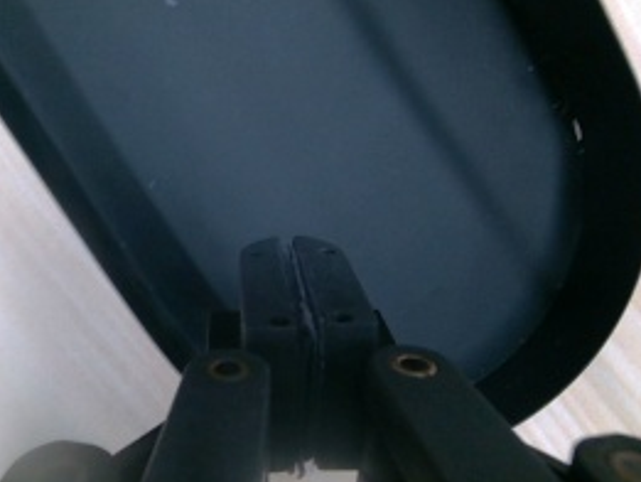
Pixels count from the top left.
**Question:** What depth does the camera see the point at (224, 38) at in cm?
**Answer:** 16.8

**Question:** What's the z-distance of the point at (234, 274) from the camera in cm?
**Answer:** 17.7

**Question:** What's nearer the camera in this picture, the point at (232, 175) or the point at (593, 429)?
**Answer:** point at (232, 175)

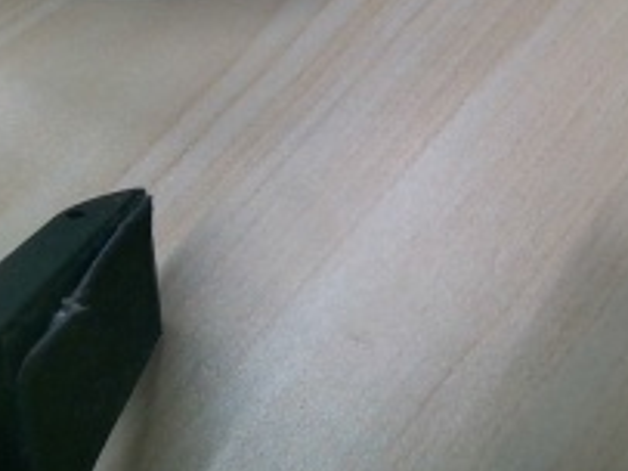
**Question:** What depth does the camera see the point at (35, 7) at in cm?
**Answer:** 14.2

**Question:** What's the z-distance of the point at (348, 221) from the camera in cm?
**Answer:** 11.7

